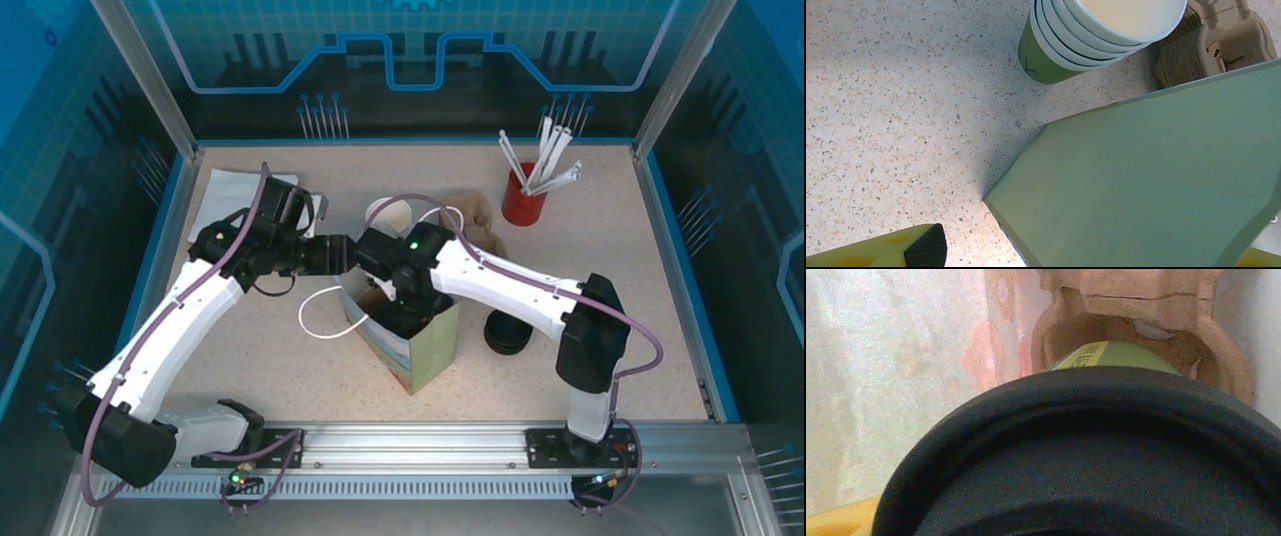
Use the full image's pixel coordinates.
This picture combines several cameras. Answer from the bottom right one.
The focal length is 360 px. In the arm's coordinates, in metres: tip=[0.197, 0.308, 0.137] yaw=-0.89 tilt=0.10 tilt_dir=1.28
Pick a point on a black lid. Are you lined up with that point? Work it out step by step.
Black lid: pixel (1104, 458)
Where the gripper would land: (1112, 348)
Error right in the picture ≈ 0.002 m
Error up in the picture ≈ 0.031 m, after correcting for the viewing angle (in raw pixels, the point is below the landing spot)
Picture right, in the arm's axes = (cos(yaw), sin(yaw)) = (cos(-0.89), sin(-0.89)) = (0.629, -0.777)
Picture up, in the arm's axes = (-sin(yaw), cos(yaw)) = (0.777, 0.629)
Move = error right * picture right + error up * picture up = 0.002 * (0.629, -0.777) + 0.031 * (0.777, 0.629) = (0.025, 0.018) m
Target = tip + move = (0.197, 0.308) + (0.025, 0.018) = (0.222, 0.326) m
Length of the move = sqrt(0.025^2 + 0.018^2) = 0.031 m
Lined up (within 0.02 m)? 0.031 >= 0.02, so no
